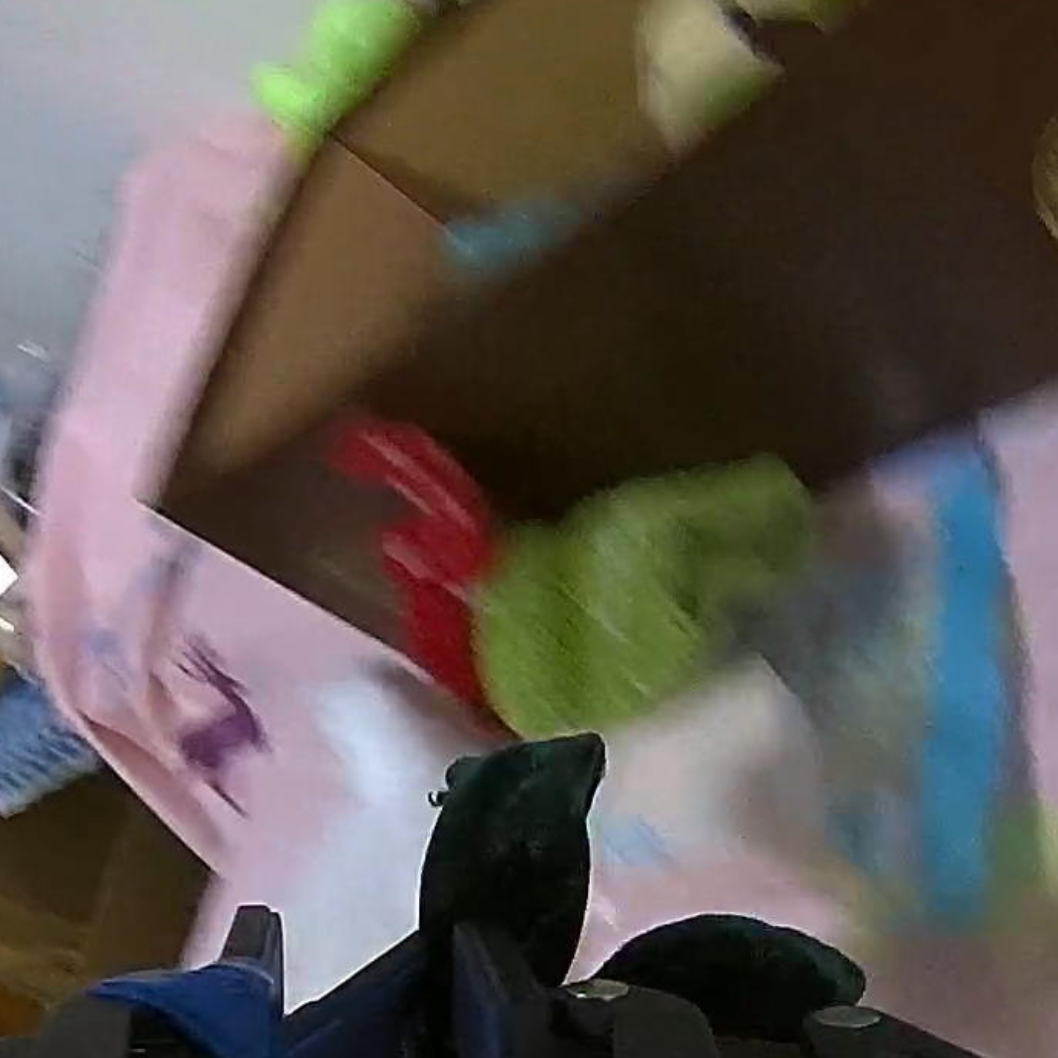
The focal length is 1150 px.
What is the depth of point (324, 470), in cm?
27.3
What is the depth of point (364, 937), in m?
0.260
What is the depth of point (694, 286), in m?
0.201
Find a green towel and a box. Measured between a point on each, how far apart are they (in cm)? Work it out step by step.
Green towel: at (599, 611), depth ≈ 22.9 cm
Box: at (889, 251), depth ≈ 18.4 cm
Difference in the image plane ≈ 8.1 cm
Depth difference = 22.9 - 18.4 = 4.5 cm
Distance = sqrt(difference in the image plane^2 + depth difference^2) = sqrt(8.1^2 + 4.5^2) = 9.3 cm
